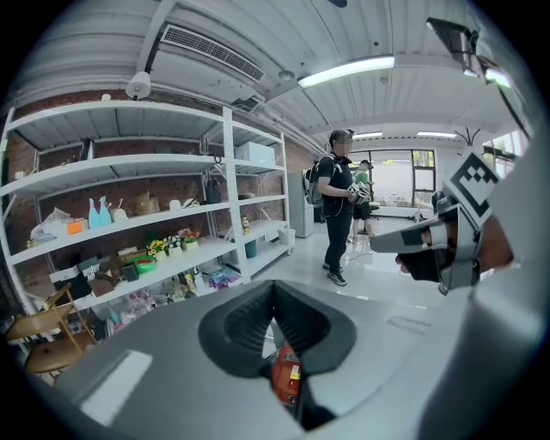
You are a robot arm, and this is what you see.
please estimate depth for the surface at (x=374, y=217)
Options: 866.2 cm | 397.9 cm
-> 397.9 cm
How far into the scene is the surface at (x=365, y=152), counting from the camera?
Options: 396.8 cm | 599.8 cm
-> 396.8 cm
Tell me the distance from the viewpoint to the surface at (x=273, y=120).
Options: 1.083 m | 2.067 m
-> 2.067 m
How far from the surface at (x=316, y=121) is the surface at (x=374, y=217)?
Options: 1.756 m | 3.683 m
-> 3.683 m
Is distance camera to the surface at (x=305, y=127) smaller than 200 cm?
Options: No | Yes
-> No
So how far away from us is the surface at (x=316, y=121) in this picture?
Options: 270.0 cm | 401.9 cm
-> 270.0 cm
